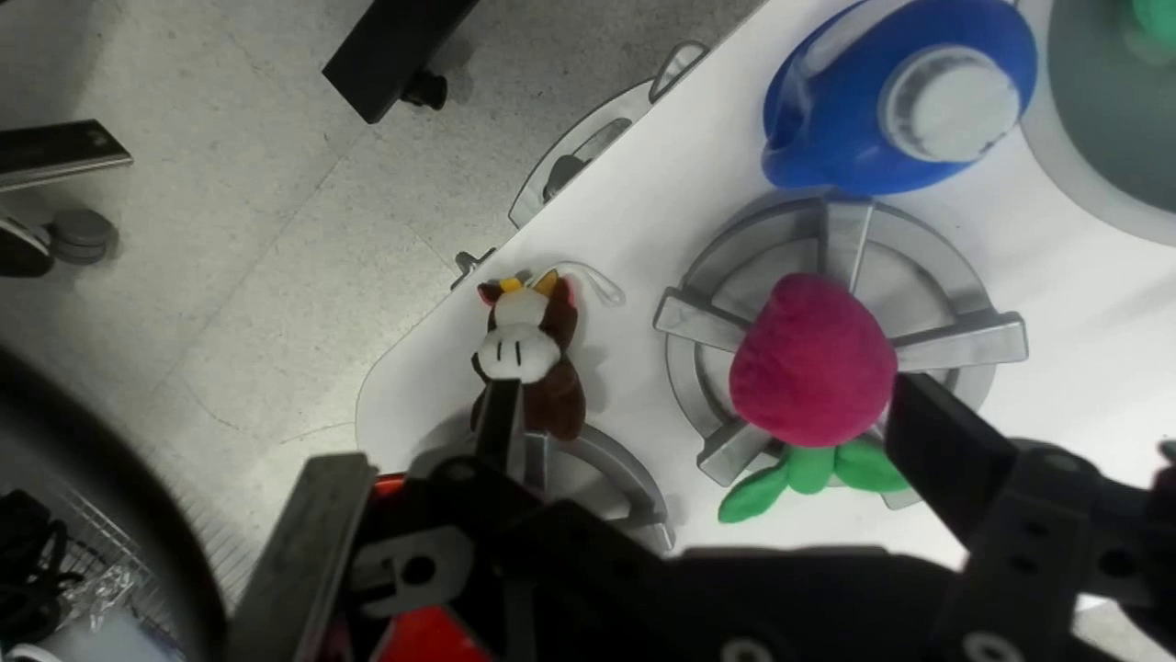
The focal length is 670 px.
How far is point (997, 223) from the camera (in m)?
0.262
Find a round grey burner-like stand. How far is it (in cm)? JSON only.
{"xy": [851, 240], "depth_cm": 25.6}
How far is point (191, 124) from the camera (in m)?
0.850
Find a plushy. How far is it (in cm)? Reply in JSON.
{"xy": [520, 352], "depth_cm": 29.1}
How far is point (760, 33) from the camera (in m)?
0.253
